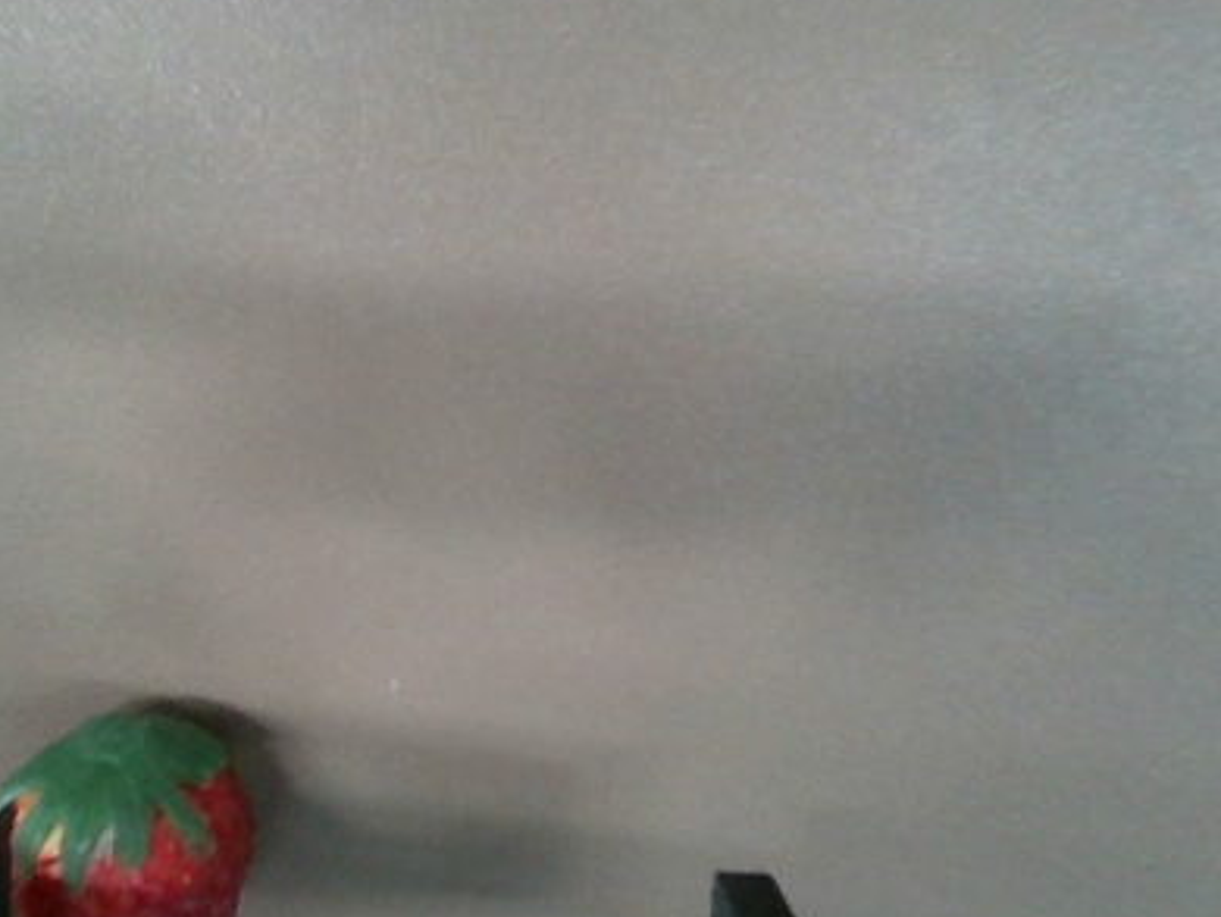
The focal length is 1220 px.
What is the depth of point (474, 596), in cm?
16.3
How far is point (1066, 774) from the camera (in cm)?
17.0
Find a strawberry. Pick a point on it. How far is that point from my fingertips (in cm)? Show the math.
Where the fingertips would meet: pixel (372, 899), depth ≈ 16.4 cm
Strawberry: pixel (136, 827), depth ≈ 14.5 cm
Ahead = object depth - fingertip depth = 14.5 - 16.4 = -1.9 cm
Right of the fingertips ≈ -2.7 cm
Down from the fingertips ≈ -1.5 cm
Straight-line distance = √(ahead² + right² + down²) = √((-1.9)² + (-2.7)² + (-1.5)²) = 3.6 cm
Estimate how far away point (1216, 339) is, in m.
0.155
